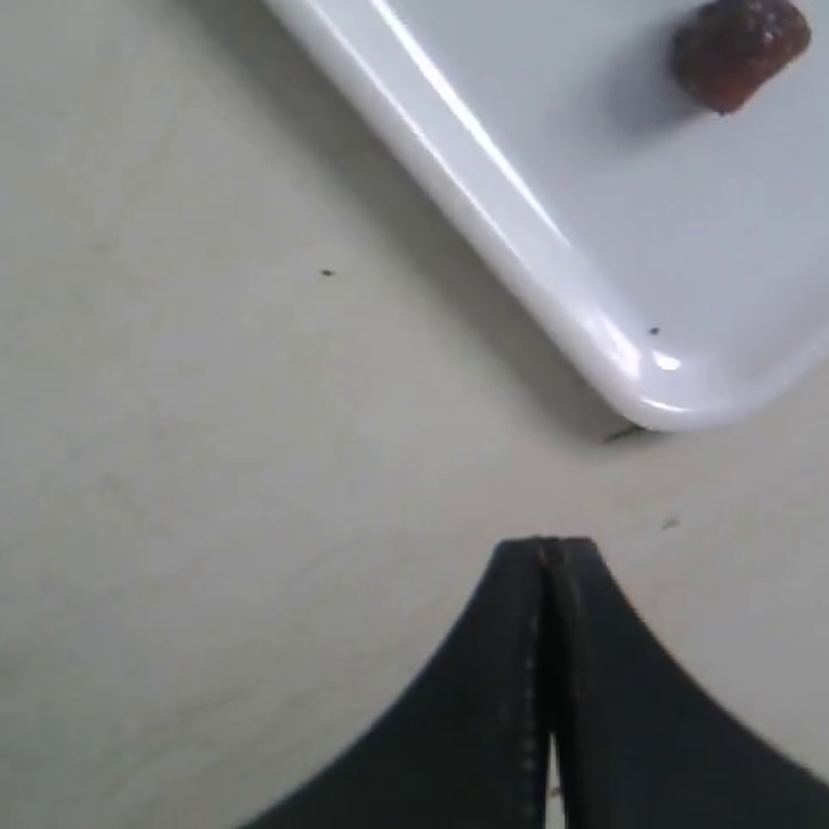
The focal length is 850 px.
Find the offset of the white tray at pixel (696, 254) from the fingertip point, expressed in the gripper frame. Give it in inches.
1.4 inches right; 1.1 inches up; 3.8 inches forward
